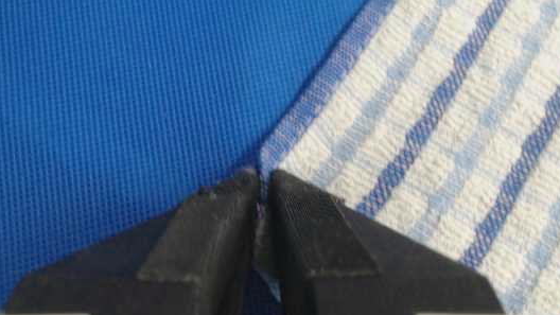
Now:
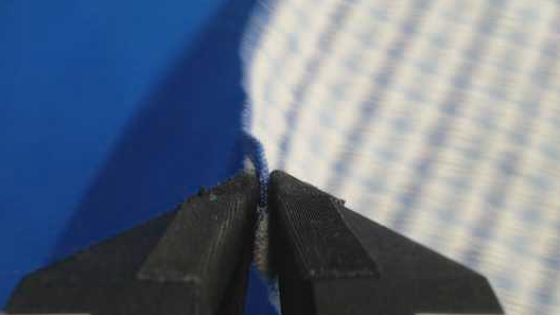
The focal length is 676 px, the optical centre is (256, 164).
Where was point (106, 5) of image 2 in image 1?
out of view
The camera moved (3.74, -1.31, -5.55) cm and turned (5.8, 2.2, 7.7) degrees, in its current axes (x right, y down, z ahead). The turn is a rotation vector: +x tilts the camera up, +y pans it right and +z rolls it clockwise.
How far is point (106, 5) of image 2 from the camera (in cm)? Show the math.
Same point in image 1: out of view, so can't triangulate
Depth by eye: about 26.3 cm
